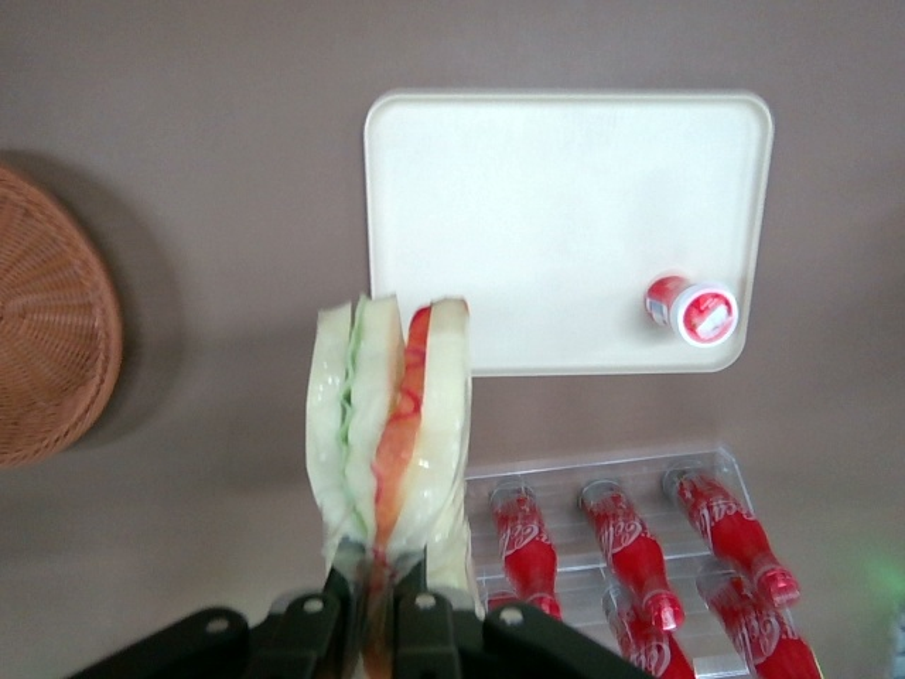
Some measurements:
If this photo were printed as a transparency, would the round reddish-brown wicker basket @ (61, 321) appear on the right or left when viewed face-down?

Right

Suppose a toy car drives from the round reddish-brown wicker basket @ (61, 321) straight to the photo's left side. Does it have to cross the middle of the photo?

No

